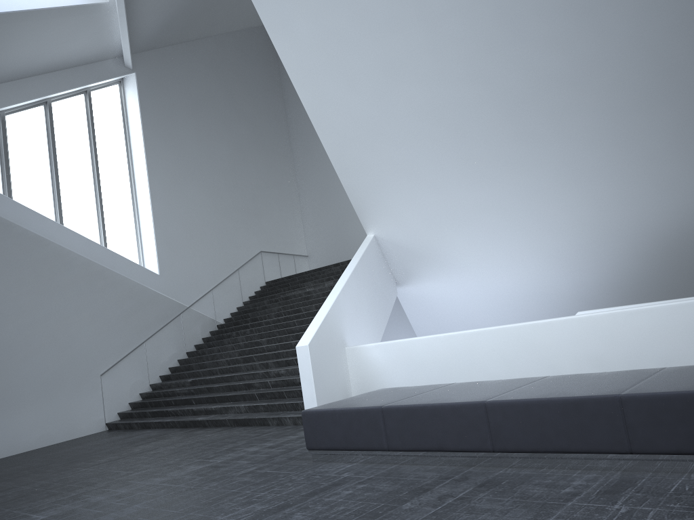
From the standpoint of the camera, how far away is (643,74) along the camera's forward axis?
8.43m

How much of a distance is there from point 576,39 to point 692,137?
2.32 m

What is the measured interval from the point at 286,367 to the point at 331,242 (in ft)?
37.8

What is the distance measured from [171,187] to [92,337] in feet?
17.5

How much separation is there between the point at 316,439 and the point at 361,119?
7177 mm

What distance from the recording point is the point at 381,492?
16.3 ft

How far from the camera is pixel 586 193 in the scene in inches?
424

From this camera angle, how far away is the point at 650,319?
783 cm

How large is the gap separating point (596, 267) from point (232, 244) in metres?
11.6

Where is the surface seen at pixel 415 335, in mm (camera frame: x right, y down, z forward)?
(2359, 2617, 20813)

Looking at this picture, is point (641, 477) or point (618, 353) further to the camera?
point (618, 353)

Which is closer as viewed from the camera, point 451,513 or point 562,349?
point 451,513

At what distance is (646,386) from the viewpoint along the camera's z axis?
183 inches

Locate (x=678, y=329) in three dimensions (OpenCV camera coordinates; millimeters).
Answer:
(4196, 881, 7618)

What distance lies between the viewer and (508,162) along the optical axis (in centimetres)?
1102

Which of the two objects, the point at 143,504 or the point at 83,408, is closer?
the point at 143,504

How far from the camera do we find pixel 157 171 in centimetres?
1715

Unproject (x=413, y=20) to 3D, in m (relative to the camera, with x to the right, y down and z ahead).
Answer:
(1.04, -3.76, 9.44)

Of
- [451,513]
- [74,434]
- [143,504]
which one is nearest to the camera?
[451,513]

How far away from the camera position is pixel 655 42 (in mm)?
7979

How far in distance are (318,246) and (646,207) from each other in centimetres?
1483

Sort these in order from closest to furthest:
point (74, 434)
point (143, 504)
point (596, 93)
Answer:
1. point (143, 504)
2. point (596, 93)
3. point (74, 434)

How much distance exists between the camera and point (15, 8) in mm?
11694
